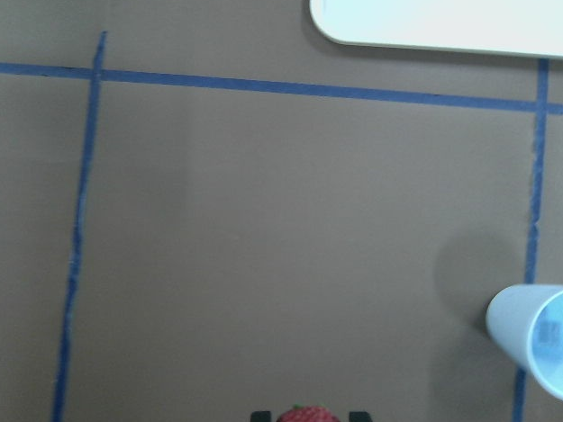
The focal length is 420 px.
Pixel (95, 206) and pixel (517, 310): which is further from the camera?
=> pixel (95, 206)
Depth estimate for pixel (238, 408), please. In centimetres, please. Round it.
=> 36
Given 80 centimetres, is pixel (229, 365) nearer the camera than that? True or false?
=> True.
